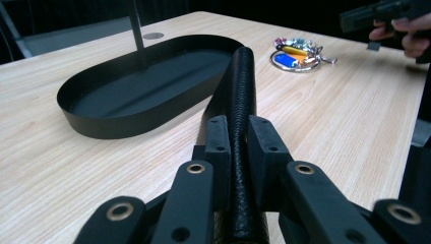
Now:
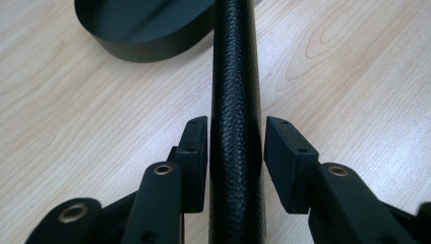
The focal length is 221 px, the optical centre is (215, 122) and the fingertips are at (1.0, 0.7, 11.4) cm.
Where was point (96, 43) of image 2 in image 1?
[66, 123]
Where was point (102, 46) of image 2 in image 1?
[71, 125]
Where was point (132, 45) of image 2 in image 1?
[107, 120]
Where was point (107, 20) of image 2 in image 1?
[84, 107]
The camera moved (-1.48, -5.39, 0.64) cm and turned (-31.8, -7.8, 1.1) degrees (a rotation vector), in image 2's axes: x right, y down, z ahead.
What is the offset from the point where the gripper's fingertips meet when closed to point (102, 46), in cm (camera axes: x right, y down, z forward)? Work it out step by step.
Match in image 1: (71, 125)
Lens distortion: small
With the camera's turn undone = (71, 125) rotated by (31.8, 7.8, -1.1) degrees = (92, -3)
Disparity in y = -3 − 46 = -49 px
Pixels from centre = -3 − 122 = -125 px
Depth = (focal length × move down − pixels from centre × move ahead) / disparity = (221 × (-5.39) − (-125) × 0.64) / (-49) = (-1191.19 − (-80)) / (-49) = -1111.19 / (-49) = 22.7 cm
Right of the camera ≈ -11.8 cm
Down from the camera ≈ -7.9 cm
From the fingertips = (right, down, depth) − fingertips = (-11.8, -7.9, 22.7) − (1.0, 0.7, 11.4) = (-12.8, -8.6, 11.3) cm
Between the fingers? no
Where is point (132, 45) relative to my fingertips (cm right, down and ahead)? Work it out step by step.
Match in image 1: (107, 120)
Lens distortion: small
With the camera's turn undone = (107, 120) rotated by (31.8, 7.8, -1.1) degrees = (127, -11)
Disparity in y = -11 − 45 = -56 px
Pixels from centre = -11 − 122 = -133 px
Depth = (focal length × move down − pixels from centre × move ahead) / disparity = (221 × (-5.39) − (-133) × 0.64) / (-56) = (-1191.19 − (-85.12)) / (-56) = -1106.07 / (-56) = 19.8 cm
Right of the camera = (x − centre x) × depth / focal length = (132 − 215) × 19.8 / 221 = -7.4 cm
Down from the camera = (y − centre y) × depth / focal length = (45 − 122) × 19.8 / 221 = -6.9 cm
From the fingertips = (right, down, depth) − fingertips = (-7.4, -6.9, 19.8) − (1.0, 0.7, 11.4) = (-8.4, -7.6, 8.4) cm
Between the fingers? no
